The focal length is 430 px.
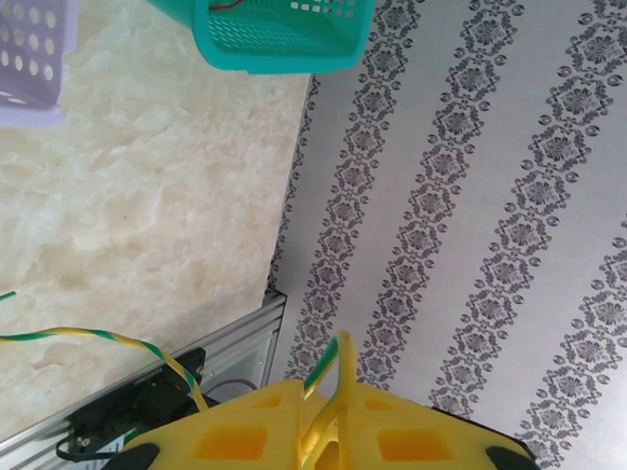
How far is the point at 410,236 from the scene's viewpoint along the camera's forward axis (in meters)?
0.66

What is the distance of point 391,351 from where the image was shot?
0.71 metres

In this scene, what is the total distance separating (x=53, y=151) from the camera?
1.132 ft

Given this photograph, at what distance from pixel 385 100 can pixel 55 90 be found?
1.588 ft

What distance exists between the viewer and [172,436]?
0.07 meters

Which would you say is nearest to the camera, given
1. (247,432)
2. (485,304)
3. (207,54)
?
(247,432)

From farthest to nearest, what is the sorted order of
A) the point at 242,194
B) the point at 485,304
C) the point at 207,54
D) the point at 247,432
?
the point at 485,304
the point at 242,194
the point at 207,54
the point at 247,432

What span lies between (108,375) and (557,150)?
615 mm

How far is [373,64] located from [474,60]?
14.6 cm

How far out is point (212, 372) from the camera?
0.67 metres

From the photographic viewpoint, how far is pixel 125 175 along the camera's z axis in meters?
0.41

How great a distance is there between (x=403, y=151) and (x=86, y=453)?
57.3 cm

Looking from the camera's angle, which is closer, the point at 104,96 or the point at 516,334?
the point at 104,96

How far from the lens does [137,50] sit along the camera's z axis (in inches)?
14.82

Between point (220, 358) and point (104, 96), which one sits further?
point (220, 358)

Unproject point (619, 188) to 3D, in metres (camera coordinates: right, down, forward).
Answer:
(0.376, -0.058, 0.512)

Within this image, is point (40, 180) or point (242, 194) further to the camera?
point (242, 194)

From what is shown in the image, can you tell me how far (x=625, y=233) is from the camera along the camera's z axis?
517 mm

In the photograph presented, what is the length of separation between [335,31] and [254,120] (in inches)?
5.64

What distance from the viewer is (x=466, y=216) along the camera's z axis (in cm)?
61.3

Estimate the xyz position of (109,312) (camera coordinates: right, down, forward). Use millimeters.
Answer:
(-218, 83, 453)

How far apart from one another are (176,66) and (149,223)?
163 mm

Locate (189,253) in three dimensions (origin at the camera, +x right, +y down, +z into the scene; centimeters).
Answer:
(-15.4, 2.4, 53.0)
